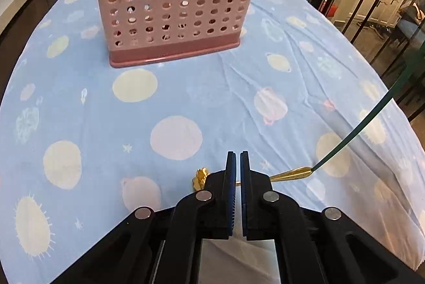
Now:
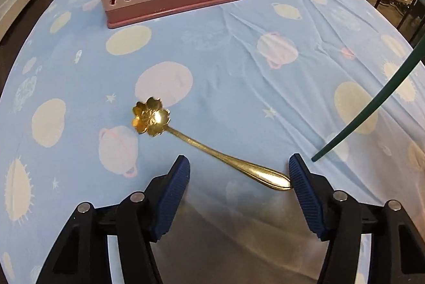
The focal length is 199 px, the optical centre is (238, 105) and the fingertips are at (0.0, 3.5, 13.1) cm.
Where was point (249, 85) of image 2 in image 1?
[248, 141]
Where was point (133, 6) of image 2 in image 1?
[138, 49]
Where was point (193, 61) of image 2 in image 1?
[200, 117]
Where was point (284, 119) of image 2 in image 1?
[276, 170]
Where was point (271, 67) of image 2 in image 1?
[266, 123]
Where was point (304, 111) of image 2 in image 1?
[292, 162]
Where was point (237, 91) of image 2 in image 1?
[240, 147]
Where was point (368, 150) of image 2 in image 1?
[341, 190]
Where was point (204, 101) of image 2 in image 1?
[213, 156]
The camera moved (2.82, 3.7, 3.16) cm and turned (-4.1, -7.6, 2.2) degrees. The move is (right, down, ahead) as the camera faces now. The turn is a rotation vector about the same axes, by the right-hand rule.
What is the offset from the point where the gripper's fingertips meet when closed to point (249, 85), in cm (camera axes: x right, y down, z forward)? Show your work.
Match in image 1: (248, 141)
Lens distortion: small
Corrected for the turn = (248, 141) rotated by (4.1, 7.6, -2.2) degrees = (276, 126)
Disparity in y = 126 - 85 = 41 px
Pixels from centre = 126 - 105 = 21 px
Depth = (focal length × move down - pixels from centre × move ahead) / disparity = (199 × 3.7 - 21 × 3.16) / 41 = (736.3 - 66.36) / 41 = 669.94 / 41 = 16.3 cm
Right of the camera = (x - centre x) × depth / focal length = (249 - 238) × 16.3 / 199 = 0.9 cm
Down from the camera = (y - centre y) × depth / focal length = (85 - 105) × 16.3 / 199 = -1.6 cm
Offset = (right, down, depth) - fingertips = (0.9, -1.6, 16.3) - (0.0, 3.5, 13.1) = (0.9, -5.1, 3.2) cm
If I closed now, would that point be between the fingertips? no
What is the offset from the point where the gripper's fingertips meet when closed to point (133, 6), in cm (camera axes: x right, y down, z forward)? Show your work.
Match in image 1: (138, 49)
Lens distortion: too large to triangulate
Depth by eye ≈ 18.4 cm
Right of the camera ≈ -12.0 cm
Down from the camera ≈ -11.3 cm
Offset = (right, down, depth) - fingertips = (-12.0, -11.3, 18.4) - (0.0, 3.5, 13.1) = (-12.0, -14.8, 5.3) cm
If I closed now, would that point be between the fingertips? no
